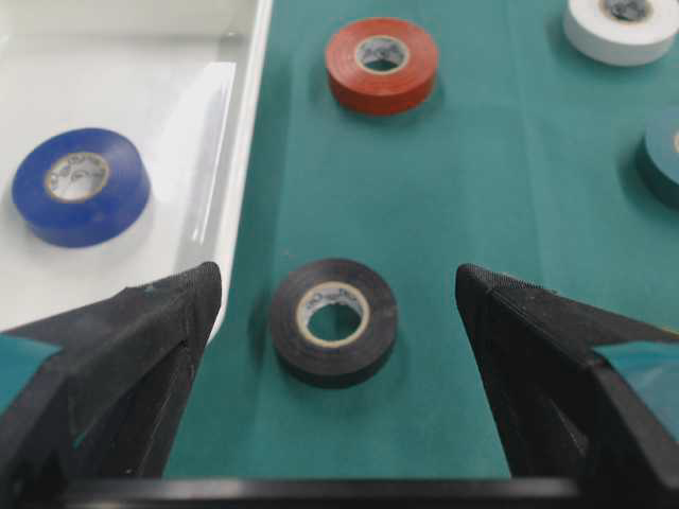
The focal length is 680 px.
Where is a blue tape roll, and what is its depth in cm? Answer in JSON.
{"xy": [81, 188], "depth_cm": 41.1}
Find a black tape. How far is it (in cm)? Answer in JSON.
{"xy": [324, 365], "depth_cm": 33.1}
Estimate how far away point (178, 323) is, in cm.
13.4
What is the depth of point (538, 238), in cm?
38.7
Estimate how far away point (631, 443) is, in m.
0.09
